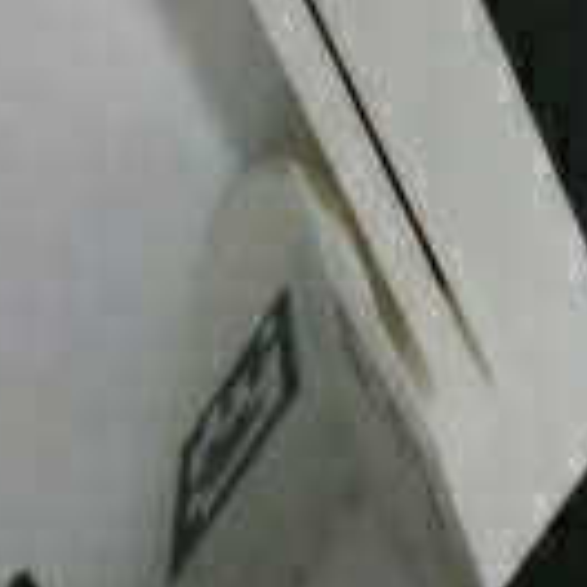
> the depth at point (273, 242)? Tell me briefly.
Roughly 109 millimetres.
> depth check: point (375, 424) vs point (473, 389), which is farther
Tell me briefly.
Farther: point (473, 389)
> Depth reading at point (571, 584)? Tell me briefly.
Roughly 168 millimetres.
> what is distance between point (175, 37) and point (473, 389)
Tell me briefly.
That's roughly 68 millimetres.
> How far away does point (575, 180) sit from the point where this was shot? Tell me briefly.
Its depth is about 151 millimetres.
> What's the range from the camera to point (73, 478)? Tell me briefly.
The depth is 153 millimetres.
